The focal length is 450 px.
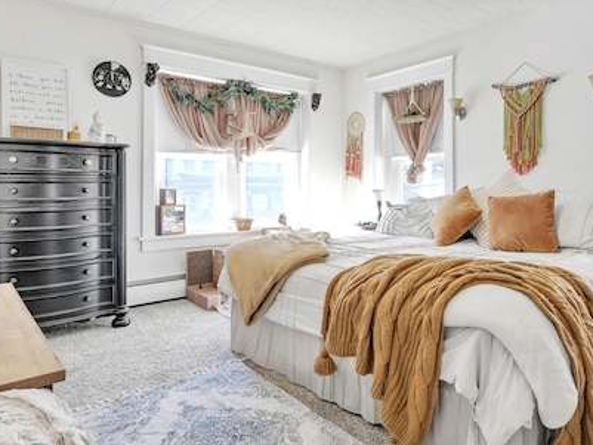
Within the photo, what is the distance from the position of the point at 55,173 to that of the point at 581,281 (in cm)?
346

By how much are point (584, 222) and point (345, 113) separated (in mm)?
3423

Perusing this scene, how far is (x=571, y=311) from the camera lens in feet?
5.56

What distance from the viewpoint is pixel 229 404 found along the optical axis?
2.43m

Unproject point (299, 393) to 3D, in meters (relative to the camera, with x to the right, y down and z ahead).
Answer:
(0.03, 0.92, 2.55)

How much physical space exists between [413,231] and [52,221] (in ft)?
9.16

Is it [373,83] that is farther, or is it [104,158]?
[373,83]

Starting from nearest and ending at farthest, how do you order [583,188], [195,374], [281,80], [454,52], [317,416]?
[317,416]
[195,374]
[583,188]
[454,52]
[281,80]

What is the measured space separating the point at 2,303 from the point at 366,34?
3.70 m

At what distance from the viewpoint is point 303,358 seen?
103 inches

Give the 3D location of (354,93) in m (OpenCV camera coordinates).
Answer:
(0.73, -1.61, 5.51)

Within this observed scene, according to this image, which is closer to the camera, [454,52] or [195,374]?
[195,374]

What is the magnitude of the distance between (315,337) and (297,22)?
294 cm

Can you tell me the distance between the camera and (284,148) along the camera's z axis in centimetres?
539

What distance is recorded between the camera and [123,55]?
4.20 metres

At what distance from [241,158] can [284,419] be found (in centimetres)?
320

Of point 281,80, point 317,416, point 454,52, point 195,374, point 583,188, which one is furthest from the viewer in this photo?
point 281,80

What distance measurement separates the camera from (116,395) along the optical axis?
8.62 ft

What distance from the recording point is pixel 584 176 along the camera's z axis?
343cm

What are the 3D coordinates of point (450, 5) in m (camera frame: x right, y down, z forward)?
(1.29, -1.82, 3.56)

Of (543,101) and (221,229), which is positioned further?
(221,229)

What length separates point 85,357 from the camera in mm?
3199

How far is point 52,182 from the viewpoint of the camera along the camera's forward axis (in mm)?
3486
